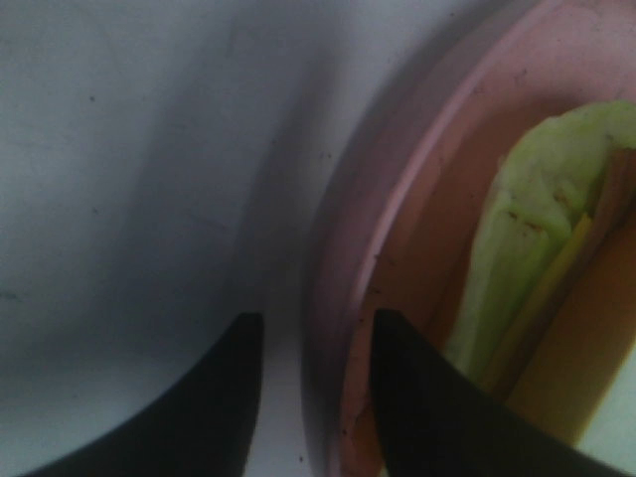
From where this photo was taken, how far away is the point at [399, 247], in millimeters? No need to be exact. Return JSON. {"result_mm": 130}
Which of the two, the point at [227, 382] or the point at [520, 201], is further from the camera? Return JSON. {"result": "point at [520, 201]"}
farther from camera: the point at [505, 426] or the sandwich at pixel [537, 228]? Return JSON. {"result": "sandwich at pixel [537, 228]"}
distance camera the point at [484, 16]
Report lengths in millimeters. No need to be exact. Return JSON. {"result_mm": 138}
